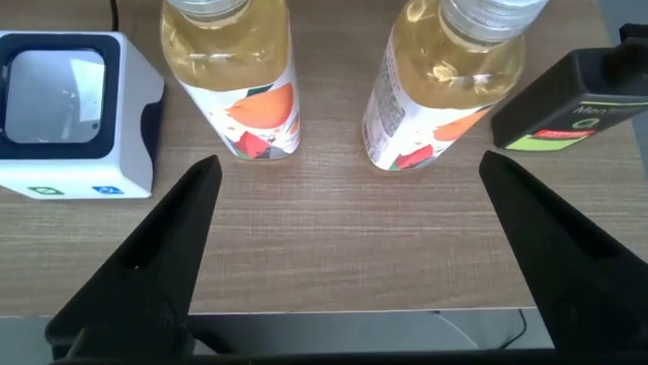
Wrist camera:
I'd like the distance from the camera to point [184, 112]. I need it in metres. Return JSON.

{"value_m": 0.294}

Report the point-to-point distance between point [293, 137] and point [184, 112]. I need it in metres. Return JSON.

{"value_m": 0.109}

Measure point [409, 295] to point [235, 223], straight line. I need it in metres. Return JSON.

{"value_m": 0.155}

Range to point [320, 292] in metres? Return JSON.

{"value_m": 0.263}

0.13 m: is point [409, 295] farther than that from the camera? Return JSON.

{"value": true}

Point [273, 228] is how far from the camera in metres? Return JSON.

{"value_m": 0.274}

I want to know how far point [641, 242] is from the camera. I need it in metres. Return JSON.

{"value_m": 0.292}

